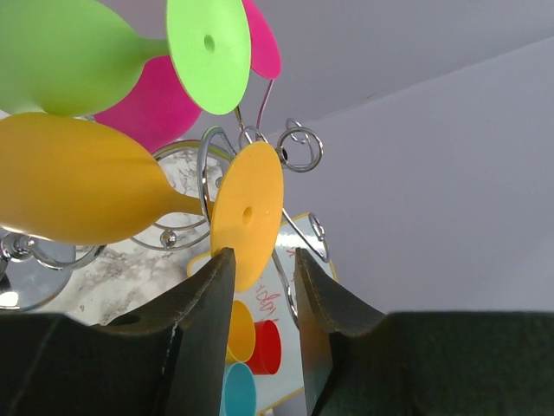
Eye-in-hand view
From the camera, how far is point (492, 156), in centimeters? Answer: around 71.1 centimeters
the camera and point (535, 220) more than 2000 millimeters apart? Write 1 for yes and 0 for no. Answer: 0
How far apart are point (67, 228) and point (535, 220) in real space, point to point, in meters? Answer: around 0.814 meters
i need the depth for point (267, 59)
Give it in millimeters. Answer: around 283 millimeters
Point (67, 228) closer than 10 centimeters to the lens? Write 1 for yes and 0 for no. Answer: 0
